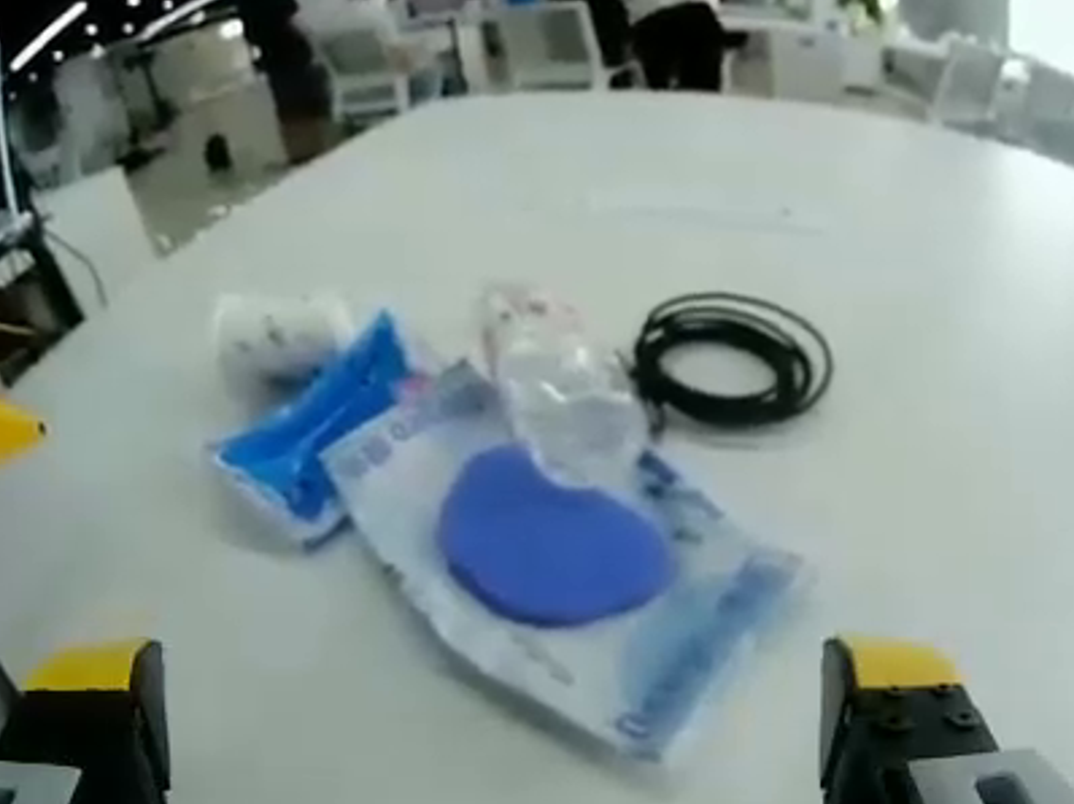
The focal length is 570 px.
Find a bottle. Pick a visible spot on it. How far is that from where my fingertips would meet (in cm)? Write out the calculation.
Where the fingertips would meet: at (535, 633), depth ≈ 12.8 cm
Bottle: at (568, 395), depth ≈ 24.7 cm
Forward = object depth − fingertip depth = 24.7 − 12.8 = 11.9 cm
Right of the fingertips ≈ 2.4 cm
Down from the fingertips ≈ -5.7 cm
Total distance = √(forward² + right² + down²) = √(11.9² + 2.4² + (-5.7)²) = 13.4 cm
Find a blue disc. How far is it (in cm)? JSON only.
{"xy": [557, 557], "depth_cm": 22.9}
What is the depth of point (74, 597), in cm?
25.4
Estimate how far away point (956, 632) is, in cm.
16.5
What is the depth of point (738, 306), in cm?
36.5
